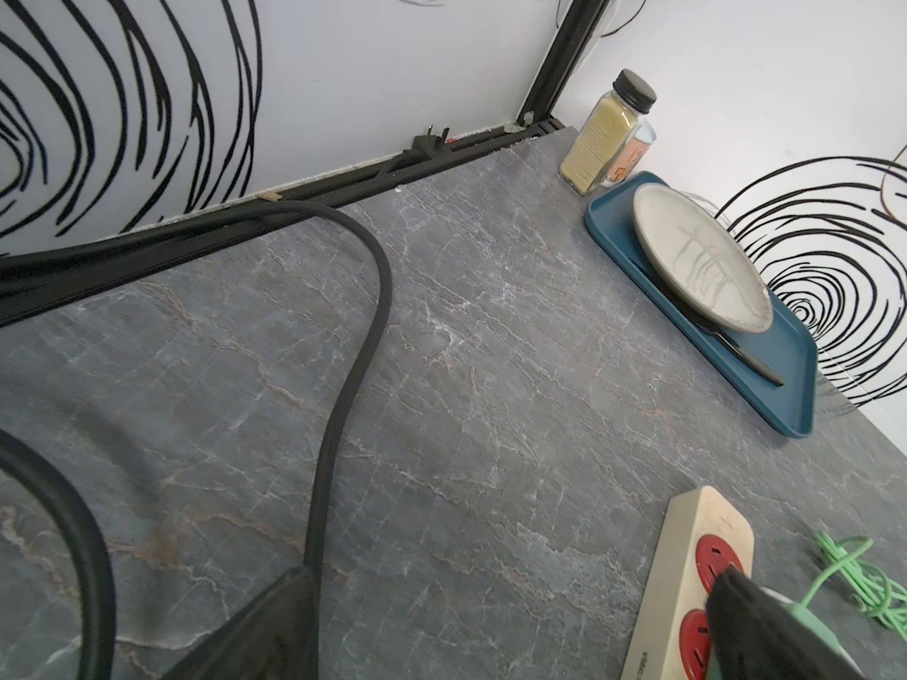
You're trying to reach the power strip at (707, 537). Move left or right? Right
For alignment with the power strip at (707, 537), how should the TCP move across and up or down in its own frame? Right 114 mm / down 114 mm
